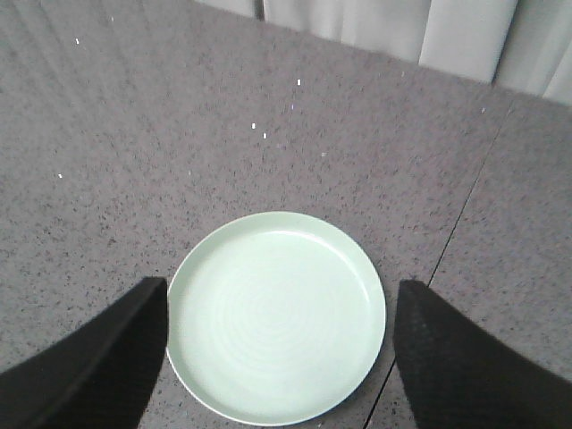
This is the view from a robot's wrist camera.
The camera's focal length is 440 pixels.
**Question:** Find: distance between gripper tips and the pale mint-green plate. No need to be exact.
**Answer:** 29 cm

